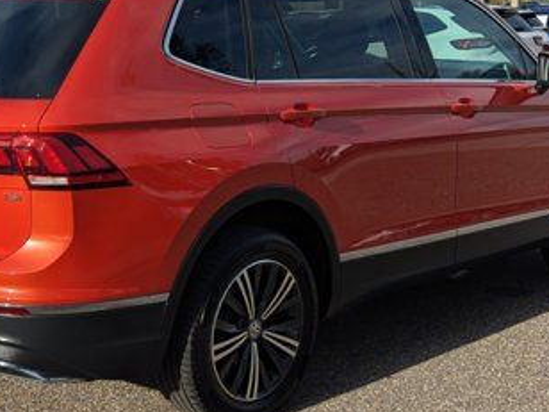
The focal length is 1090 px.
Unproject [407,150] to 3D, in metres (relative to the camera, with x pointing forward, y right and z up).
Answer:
(4.76, 0.57, 0.24)

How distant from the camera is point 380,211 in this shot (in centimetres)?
466

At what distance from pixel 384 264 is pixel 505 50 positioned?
152 centimetres

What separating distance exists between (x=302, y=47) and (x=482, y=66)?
1364 millimetres

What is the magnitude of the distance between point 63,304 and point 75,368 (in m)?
0.24

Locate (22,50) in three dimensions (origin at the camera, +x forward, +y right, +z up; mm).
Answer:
(3730, -869, 534)

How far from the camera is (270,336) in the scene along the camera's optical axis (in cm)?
426

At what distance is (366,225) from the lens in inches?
181

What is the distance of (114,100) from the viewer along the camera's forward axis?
3.62 meters

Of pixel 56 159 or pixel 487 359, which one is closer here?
pixel 56 159

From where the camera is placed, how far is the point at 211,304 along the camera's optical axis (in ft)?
13.0

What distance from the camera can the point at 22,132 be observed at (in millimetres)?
3489

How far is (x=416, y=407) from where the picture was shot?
442 centimetres

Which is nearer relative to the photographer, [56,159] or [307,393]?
[56,159]

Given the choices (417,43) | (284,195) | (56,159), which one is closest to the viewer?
(56,159)

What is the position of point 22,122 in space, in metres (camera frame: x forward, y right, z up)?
(3.50, -0.81, 0.27)

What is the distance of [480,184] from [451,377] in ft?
3.22

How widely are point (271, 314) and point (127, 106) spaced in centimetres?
109

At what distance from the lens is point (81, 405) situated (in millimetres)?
4440

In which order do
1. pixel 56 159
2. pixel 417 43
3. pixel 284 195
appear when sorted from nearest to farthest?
pixel 56 159
pixel 284 195
pixel 417 43

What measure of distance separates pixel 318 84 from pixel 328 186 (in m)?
0.41

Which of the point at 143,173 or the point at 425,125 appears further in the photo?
the point at 425,125

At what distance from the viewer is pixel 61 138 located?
349cm
